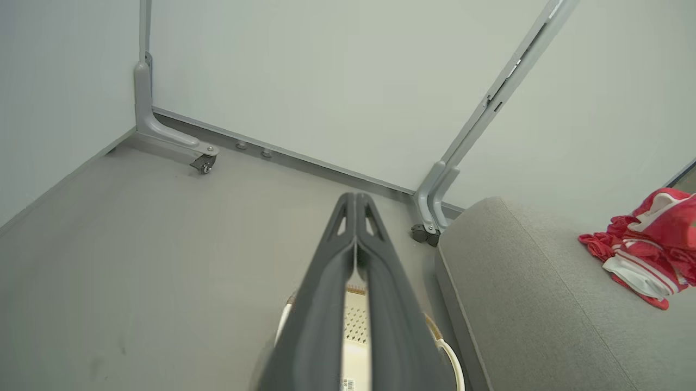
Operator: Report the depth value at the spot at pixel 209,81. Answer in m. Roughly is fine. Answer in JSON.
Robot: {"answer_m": 0.76}
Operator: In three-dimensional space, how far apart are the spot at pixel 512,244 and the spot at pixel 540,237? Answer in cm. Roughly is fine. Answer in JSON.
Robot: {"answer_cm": 6}
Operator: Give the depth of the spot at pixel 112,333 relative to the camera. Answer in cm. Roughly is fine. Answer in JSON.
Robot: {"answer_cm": 43}
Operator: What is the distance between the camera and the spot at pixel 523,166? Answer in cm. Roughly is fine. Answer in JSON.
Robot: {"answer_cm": 99}
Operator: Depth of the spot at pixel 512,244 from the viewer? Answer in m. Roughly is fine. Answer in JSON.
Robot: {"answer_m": 0.56}
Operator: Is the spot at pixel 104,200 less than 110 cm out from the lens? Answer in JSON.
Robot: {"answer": true}
